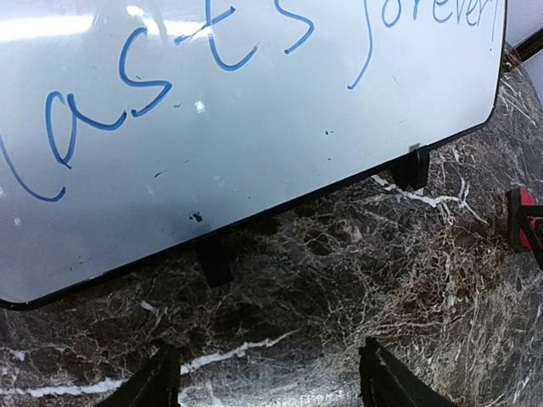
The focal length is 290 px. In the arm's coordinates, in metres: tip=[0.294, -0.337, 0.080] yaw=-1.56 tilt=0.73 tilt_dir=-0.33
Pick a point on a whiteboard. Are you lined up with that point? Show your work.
Whiteboard: at (163, 120)
Spot straight below the gripper: (237, 330)
Gap right in the picture ≈ -0.040 m
Gap up in the picture ≈ 0.086 m
Picture right, in the arm's axes = (cos(yaw), sin(yaw)) = (cos(-1.56), sin(-1.56)) = (0.011, -1.000)
Picture up, in the arm's axes = (-sin(yaw), cos(yaw)) = (1.000, 0.011)
Move = gap right × picture right + gap up × picture up = -0.040 × (0.011, -1.000) + 0.086 × (1.000, 0.011) = (0.086, 0.041) m
Goal = tip + move = (0.294, -0.337) + (0.086, 0.041) = (0.380, -0.296) m
Length of the move = √(0.086² + 0.041²) = 0.095 m
Lined up (within 0.02 m)? 0.095 ≥ 0.02, so no
